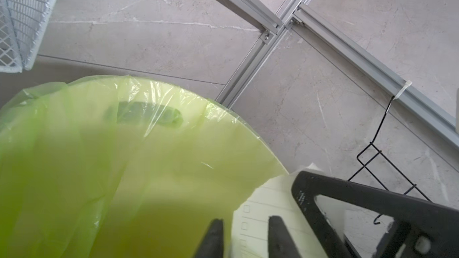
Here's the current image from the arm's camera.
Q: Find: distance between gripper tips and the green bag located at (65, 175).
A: ~15.9 centimeters.
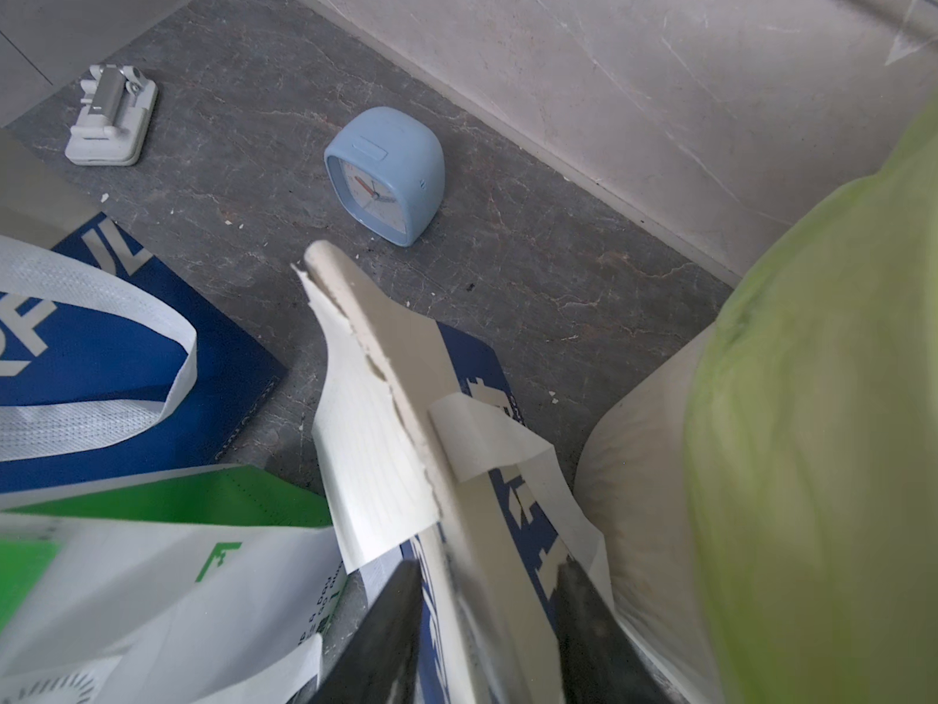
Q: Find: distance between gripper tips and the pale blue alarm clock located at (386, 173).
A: ~30.9 centimeters.
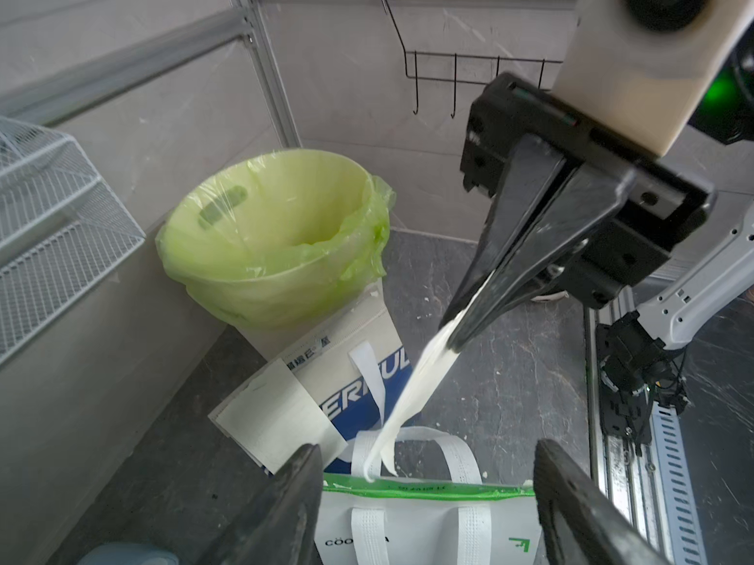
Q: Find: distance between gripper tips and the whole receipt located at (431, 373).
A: ~3.9 centimeters.
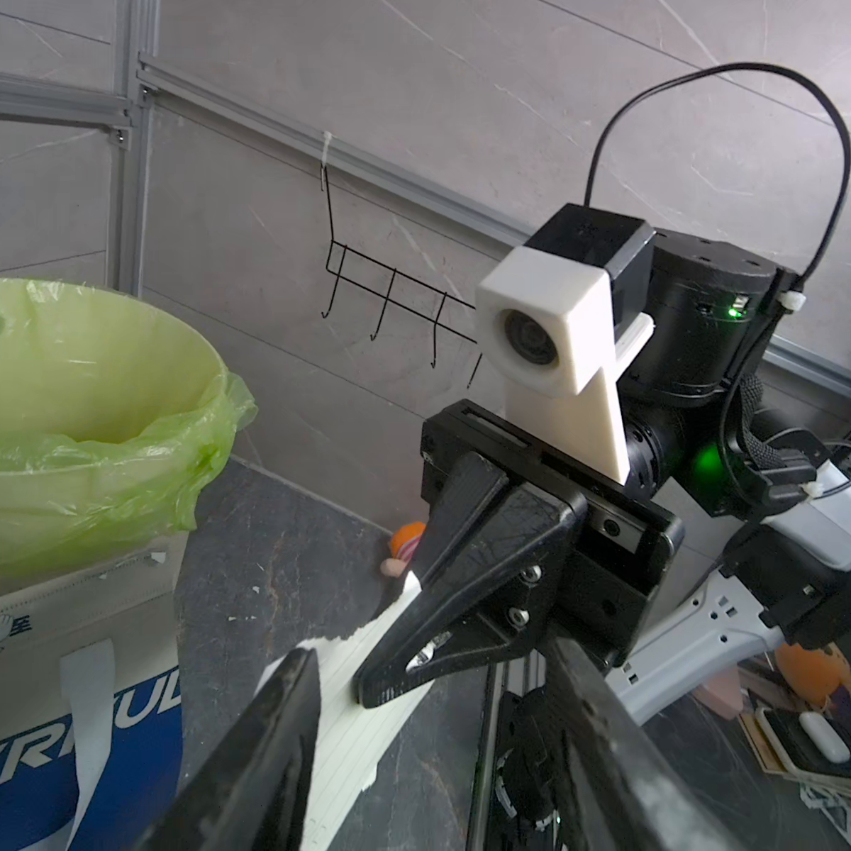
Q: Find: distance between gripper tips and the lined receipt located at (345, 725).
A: ~6.3 centimeters.
